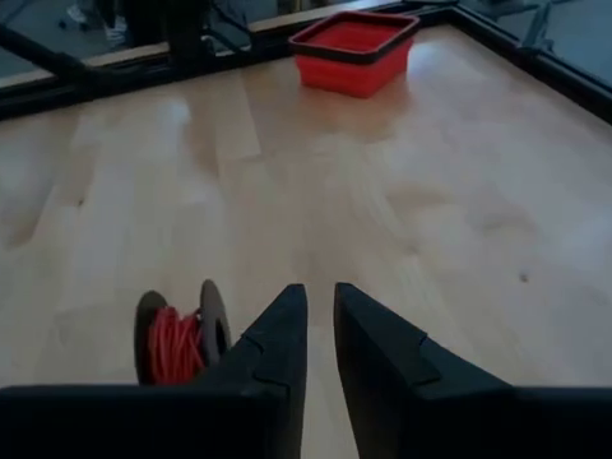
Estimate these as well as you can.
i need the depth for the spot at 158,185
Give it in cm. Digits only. 38.2
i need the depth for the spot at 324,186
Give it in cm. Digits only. 35.4
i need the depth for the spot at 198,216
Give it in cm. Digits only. 34.3
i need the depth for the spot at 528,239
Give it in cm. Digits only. 28.9
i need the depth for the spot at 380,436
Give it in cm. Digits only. 7.3
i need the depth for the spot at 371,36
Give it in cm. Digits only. 50.9
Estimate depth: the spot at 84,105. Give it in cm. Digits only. 54.1
